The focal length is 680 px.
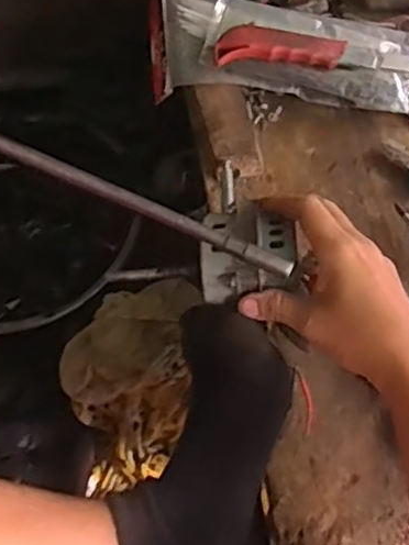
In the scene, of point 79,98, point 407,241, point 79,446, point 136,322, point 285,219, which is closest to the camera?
point 285,219

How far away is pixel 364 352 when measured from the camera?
1.302ft

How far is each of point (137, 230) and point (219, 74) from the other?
30.6 centimetres

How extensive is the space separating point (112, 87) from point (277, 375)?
0.565m

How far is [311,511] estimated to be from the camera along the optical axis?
1.529 ft

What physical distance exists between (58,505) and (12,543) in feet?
0.121

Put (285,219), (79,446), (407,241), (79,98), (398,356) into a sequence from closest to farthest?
(398,356)
(285,219)
(407,241)
(79,446)
(79,98)

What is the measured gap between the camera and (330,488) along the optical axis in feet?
1.540

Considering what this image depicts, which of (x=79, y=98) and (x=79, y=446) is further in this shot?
(x=79, y=98)

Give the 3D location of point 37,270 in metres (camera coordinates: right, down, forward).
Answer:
(-0.188, -0.005, 0.812)

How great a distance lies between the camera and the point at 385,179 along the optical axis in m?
0.565

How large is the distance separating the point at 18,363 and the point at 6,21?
42.0 cm

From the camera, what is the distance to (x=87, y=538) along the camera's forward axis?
0.425 meters

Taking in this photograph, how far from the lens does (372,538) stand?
45.5 centimetres

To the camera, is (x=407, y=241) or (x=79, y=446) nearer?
(x=407, y=241)

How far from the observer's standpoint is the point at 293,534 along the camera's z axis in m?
0.463

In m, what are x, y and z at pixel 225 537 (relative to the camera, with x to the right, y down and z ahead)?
(0.015, 0.167, 0.460)

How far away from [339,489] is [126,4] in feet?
2.120

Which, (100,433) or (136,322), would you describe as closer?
(136,322)

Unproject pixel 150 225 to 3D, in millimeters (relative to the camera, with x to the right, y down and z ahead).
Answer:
(-66, -59, 852)

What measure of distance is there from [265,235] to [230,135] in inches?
5.29

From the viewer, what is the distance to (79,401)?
779mm

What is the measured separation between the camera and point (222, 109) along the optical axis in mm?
566
